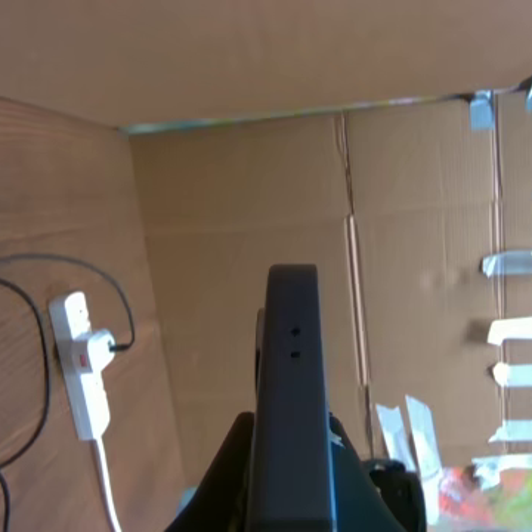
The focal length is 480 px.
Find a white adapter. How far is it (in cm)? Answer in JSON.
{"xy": [84, 345], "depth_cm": 63.2}
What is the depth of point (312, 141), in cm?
96.8
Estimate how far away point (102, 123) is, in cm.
84.0
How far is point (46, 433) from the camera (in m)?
0.592
